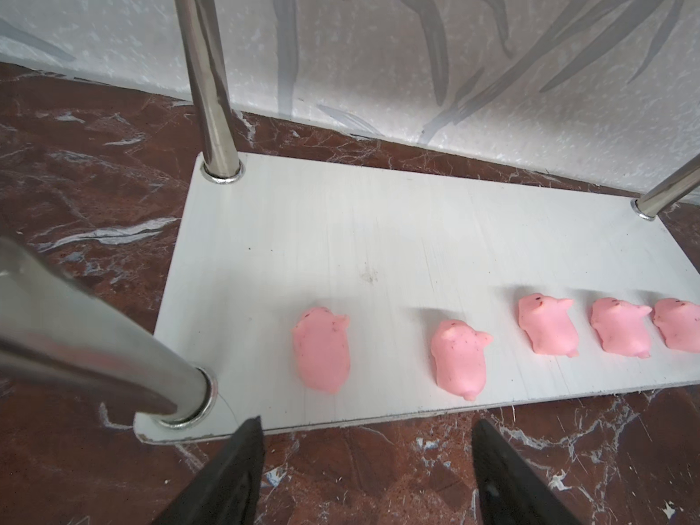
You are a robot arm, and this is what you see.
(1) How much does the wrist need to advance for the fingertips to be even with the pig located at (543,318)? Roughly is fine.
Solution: 11 cm
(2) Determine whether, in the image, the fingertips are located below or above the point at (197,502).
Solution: above
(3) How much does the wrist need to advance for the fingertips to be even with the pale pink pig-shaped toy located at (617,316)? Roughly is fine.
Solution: 13 cm
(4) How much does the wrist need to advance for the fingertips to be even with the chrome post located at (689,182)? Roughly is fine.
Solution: 25 cm
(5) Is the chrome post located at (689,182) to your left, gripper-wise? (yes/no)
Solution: no
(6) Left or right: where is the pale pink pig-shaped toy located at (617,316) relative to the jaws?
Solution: right
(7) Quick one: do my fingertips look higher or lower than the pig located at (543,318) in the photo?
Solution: lower
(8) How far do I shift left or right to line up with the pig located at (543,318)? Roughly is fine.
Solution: 12 cm to the right
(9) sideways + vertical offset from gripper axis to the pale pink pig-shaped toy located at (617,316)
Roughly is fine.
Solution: 19 cm to the right / 5 cm down
